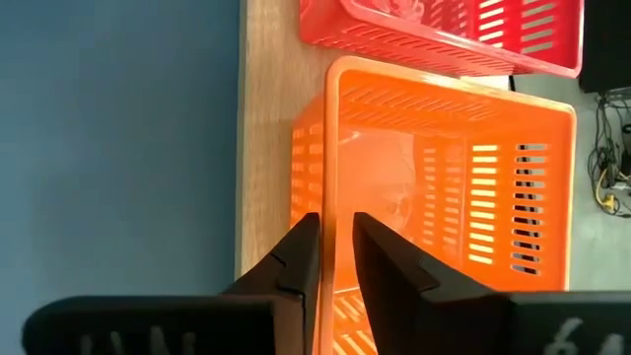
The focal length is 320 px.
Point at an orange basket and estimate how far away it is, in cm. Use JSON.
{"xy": [434, 197], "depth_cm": 20.9}
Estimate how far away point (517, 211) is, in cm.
18.3
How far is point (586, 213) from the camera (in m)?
2.14
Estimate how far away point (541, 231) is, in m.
0.17
